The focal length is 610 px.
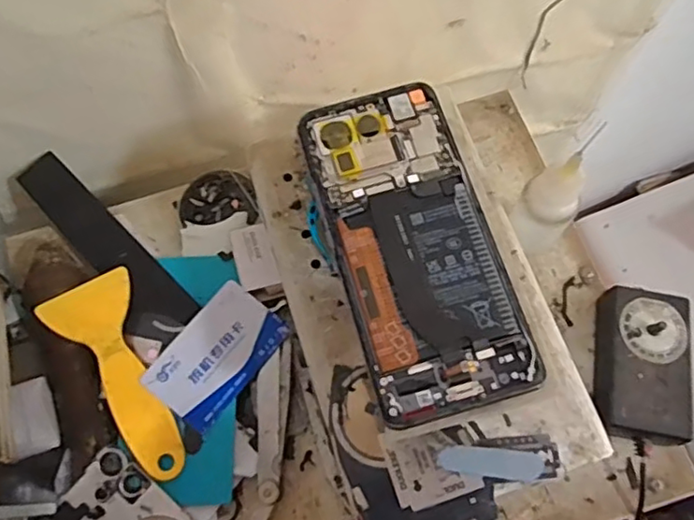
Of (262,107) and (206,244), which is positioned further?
(262,107)

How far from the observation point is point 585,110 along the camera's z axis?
67.2 cm

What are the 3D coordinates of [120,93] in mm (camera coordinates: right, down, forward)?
(-166, -122, 448)

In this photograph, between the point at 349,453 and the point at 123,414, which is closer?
the point at 349,453

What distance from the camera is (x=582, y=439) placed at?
12.28 inches

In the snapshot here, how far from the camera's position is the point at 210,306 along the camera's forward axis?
400mm

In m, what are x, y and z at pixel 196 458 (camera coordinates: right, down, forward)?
(-0.093, 0.123, 0.379)

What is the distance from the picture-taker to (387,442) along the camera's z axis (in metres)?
0.31

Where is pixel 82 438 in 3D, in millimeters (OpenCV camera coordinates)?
(-163, 110, 378)

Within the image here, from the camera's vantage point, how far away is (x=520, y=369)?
27.0cm

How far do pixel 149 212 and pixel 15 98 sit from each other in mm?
116

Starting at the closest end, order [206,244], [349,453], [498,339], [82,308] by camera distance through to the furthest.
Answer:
1. [498,339]
2. [349,453]
3. [82,308]
4. [206,244]

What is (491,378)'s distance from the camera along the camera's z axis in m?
0.27

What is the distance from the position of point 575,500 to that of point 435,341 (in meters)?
0.18

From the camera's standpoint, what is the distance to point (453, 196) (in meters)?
0.29

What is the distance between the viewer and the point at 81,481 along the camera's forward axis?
370 millimetres

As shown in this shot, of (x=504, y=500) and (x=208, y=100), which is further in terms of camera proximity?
(x=208, y=100)

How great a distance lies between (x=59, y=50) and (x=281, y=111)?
0.18m

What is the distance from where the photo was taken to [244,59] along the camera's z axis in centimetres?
44.6

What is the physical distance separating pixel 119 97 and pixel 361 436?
12.03 inches

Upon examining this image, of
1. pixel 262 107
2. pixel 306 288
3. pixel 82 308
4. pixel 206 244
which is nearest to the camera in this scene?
pixel 306 288

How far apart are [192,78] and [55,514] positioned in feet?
0.99

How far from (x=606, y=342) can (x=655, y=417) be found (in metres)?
0.05
